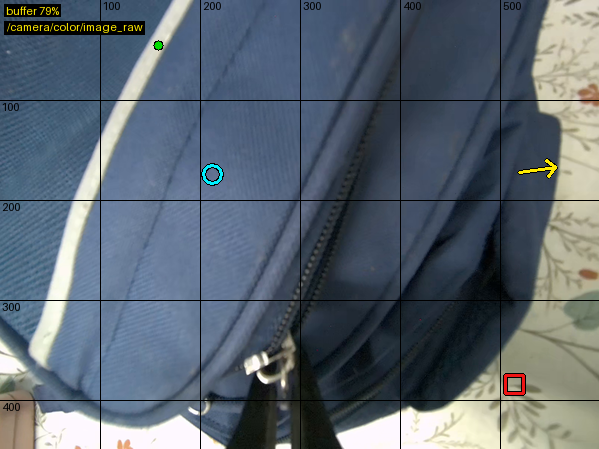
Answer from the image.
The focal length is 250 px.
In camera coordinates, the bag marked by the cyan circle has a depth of 6.0 cm.
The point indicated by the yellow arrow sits 16.0 cm from the camera.
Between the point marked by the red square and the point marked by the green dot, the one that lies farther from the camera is the point marked by the red square.
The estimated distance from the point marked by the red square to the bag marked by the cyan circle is 19.6 cm.
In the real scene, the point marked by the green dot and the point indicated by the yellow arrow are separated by 21.4 cm, point to point.
